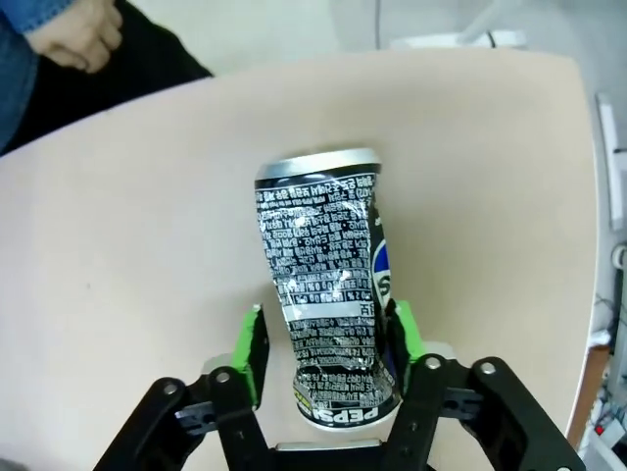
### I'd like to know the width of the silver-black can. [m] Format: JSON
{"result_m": 0.04}

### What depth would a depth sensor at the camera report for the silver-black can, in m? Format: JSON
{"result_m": 0.12}

